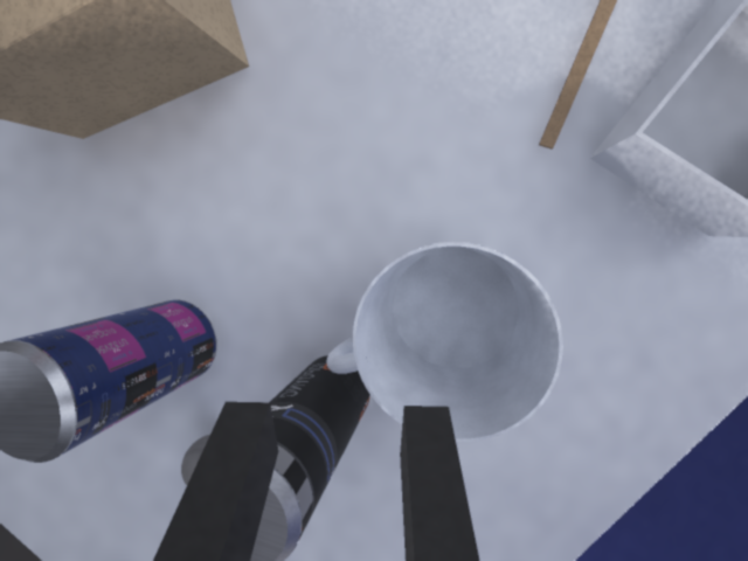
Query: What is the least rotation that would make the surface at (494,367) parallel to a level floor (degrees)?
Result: 83
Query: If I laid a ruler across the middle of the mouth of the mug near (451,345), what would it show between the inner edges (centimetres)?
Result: 9.3
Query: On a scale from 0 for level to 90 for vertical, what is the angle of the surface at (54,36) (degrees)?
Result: 90
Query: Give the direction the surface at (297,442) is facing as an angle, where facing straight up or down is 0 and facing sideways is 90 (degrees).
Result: 90
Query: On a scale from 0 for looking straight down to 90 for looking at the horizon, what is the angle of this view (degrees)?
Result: 15
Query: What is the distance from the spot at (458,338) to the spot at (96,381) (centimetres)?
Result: 21.3
